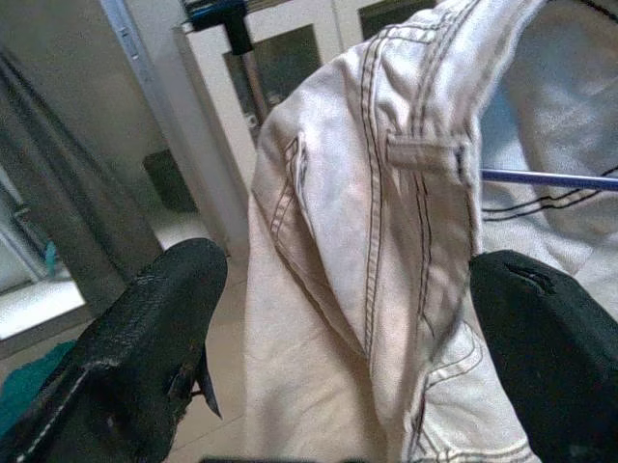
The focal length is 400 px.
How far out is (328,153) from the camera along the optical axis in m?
0.19

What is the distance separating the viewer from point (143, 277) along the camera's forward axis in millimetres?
79

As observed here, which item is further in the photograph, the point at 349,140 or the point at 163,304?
the point at 349,140

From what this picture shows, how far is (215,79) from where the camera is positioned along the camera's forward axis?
34.26 inches

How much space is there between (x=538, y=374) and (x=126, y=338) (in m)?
0.07

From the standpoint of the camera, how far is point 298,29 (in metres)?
0.90

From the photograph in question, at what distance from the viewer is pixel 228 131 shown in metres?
0.92

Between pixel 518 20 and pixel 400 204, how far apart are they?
3.01 inches

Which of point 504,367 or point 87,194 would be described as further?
point 87,194

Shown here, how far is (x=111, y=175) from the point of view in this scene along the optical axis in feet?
3.55

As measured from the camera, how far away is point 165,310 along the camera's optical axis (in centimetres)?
6.8

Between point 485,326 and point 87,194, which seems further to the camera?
point 87,194

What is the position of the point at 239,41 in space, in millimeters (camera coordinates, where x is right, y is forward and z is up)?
(-66, 352, 171)

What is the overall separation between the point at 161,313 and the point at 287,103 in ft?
0.54

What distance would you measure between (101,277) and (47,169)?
33.0cm

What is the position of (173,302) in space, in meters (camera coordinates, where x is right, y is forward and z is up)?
(-0.025, 0.071, -0.013)

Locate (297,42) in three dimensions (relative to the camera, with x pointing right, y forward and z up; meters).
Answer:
(-0.035, 0.912, 0.439)

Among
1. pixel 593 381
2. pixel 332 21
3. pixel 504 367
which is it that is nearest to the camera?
pixel 593 381

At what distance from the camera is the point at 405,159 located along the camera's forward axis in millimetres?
156

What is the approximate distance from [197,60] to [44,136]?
44.3 centimetres

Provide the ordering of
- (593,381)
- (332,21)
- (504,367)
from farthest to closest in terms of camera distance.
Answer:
1. (332,21)
2. (504,367)
3. (593,381)

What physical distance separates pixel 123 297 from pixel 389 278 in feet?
0.42

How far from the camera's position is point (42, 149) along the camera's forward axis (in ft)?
3.16
